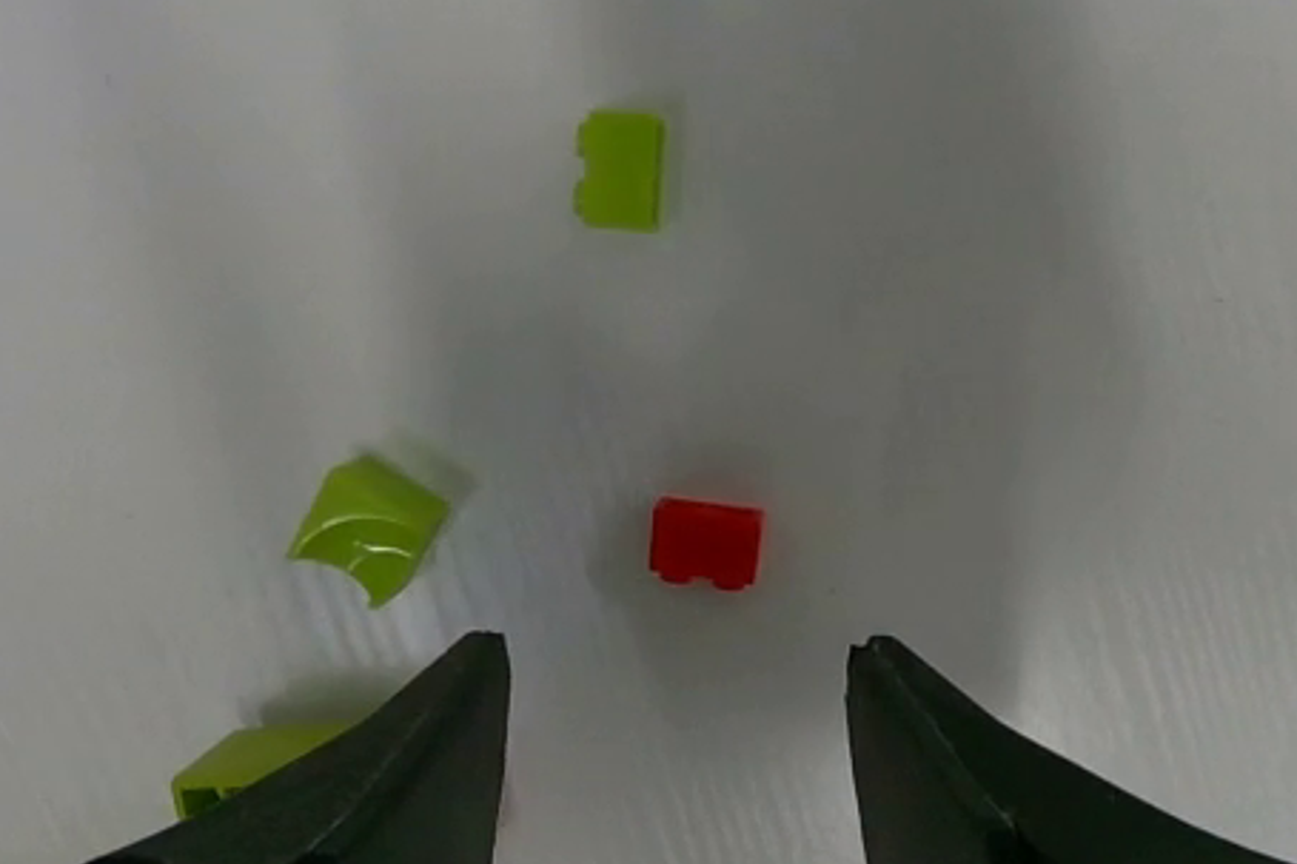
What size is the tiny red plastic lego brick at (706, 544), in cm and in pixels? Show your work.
Physical size ≈ 1.6 cm
Opposite edges: (650, 538), (761, 551)
Size in pixels = √((761 - 650)² + (551 - 538)²) = 112 px
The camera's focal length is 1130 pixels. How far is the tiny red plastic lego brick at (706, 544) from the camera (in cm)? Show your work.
Depth = focal length × physical size / size in pixels = 1130 × 1.6 / 112 = 16.1 cm
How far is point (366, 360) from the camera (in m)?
0.169
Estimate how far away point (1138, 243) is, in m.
0.154
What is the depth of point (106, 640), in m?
0.184
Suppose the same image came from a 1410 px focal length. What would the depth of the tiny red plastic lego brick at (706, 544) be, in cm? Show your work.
Depth = focal length × physical size / size in pixels = 1410 × 1.6 / 112 = 20.1 cm
